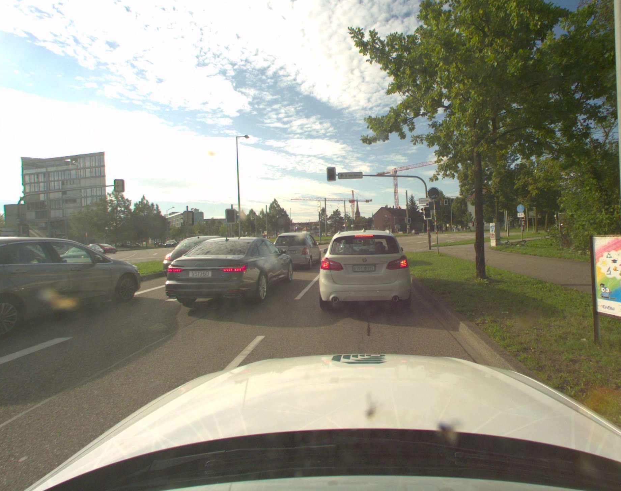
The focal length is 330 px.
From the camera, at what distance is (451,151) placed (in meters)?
8.81

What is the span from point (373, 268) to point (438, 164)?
567 cm

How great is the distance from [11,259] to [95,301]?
61.2 inches

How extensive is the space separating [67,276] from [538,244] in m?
22.3

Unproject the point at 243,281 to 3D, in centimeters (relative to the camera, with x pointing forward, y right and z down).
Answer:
(683, -127, 70)

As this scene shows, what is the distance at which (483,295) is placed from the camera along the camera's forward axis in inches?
242

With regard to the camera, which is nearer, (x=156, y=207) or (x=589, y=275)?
(x=589, y=275)

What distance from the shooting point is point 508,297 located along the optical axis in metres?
5.80

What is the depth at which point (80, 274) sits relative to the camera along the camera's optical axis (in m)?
7.18

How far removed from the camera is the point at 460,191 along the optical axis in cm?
3078

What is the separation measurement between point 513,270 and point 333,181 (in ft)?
50.7

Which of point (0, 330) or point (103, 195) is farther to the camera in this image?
point (103, 195)

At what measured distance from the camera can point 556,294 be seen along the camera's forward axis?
5772 millimetres

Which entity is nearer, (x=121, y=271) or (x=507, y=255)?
(x=121, y=271)

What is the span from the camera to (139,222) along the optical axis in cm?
7613

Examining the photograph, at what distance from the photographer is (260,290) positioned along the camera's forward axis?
7506 millimetres

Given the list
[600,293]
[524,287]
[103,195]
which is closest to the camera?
[600,293]

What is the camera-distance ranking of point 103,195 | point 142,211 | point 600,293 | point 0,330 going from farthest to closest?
point 142,211, point 103,195, point 0,330, point 600,293

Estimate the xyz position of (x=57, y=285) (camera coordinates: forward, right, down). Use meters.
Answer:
(6.67, -4.47, 0.70)

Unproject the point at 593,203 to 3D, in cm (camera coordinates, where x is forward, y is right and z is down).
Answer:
(947, 930, -133)

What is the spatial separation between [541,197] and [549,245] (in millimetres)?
20469

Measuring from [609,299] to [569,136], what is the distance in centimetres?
460

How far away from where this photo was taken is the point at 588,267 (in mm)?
3346
